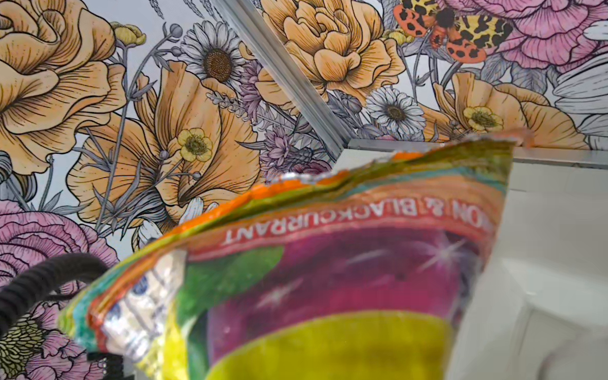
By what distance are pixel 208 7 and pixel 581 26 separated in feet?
1.816

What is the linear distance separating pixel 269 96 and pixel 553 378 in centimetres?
61.9

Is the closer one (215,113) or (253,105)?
(215,113)

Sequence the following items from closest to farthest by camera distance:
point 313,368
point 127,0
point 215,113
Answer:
1. point 313,368
2. point 127,0
3. point 215,113

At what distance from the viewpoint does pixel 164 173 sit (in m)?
0.613

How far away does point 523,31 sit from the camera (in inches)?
14.86

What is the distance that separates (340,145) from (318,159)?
6.1 centimetres

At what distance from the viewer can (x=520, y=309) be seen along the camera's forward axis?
386 mm

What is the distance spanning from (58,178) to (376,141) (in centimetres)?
55.9

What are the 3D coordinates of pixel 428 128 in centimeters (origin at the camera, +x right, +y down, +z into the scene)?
(23.5, -10.6, 62.4)

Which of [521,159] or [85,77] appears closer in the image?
[521,159]

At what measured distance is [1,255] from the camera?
1.650ft

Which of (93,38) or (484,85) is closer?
(484,85)

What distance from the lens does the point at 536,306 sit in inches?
14.82

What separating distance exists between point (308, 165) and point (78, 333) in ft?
2.353

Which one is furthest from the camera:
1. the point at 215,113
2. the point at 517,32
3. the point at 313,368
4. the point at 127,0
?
the point at 215,113

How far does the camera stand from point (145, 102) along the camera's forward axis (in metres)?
0.582

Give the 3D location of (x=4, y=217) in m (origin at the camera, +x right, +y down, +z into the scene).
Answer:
(-0.394, 0.033, 0.499)

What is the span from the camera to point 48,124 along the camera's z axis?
513 mm

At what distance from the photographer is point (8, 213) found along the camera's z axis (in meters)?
0.501

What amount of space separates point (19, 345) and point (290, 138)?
53.5cm

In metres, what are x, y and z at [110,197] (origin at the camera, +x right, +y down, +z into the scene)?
(-0.297, 0.011, 0.571)

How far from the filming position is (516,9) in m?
0.364
